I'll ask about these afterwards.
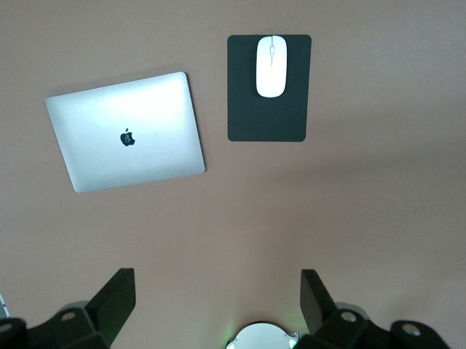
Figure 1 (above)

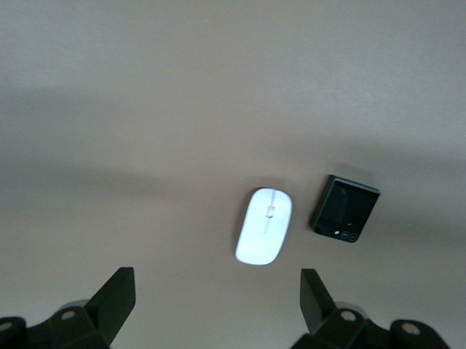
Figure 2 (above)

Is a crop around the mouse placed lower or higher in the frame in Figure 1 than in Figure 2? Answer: higher
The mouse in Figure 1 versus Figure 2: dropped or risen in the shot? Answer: risen
